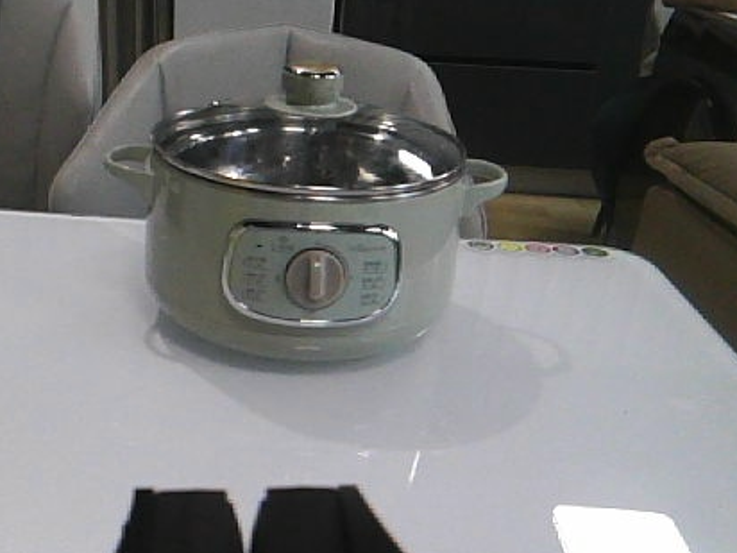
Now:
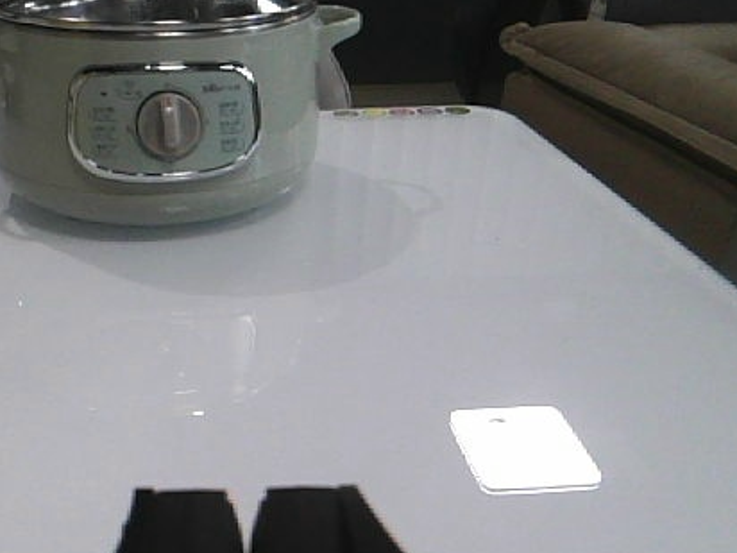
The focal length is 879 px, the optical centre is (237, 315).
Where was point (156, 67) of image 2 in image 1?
[308, 226]
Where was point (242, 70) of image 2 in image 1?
[388, 233]
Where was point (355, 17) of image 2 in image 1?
[501, 177]
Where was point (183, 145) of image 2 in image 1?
[326, 297]
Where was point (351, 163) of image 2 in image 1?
[482, 304]
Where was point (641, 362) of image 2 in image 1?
out of view
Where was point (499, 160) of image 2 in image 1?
[634, 316]
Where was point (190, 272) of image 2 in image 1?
[319, 415]
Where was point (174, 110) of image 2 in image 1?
[322, 265]
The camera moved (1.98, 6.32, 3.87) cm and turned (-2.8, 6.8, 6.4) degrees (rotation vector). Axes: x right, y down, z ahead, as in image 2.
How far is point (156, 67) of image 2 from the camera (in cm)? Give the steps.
Same point in image 1: (308, 226)
Lens distortion: small
Without the rotation = (308, 226) rotated by (2.8, -6.8, -6.4) degrees = (191, 181)
Parallax in y = 181 - 67 = 114 px
Pixels from centre = 181 - 315 = -134 px
Depth = (focal length * move down - pixels from centre * move ahead) / parallax = (879 * 6.32 - (-134) * 3.87) / 114 = (5555.28 - (-518.58)) / 114 = 6073.86 / 114 = 53.3 cm
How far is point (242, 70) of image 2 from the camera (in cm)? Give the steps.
Same point in image 1: (388, 233)
Lens distortion: small
Without the rotation = (388, 233) rotated by (2.8, -6.8, -6.4) degrees = (271, 180)
Parallax in y = 180 - 70 = 110 px
Pixels from centre = 180 - 315 = -135 px
Depth = (focal length * move down - pixels from centre * move ahead) / parallax = (879 * 6.32 - (-135) * 3.87) / 110 = (5555.28 - (-522.45)) / 110 = 6077.73 / 110 = 55.3 cm
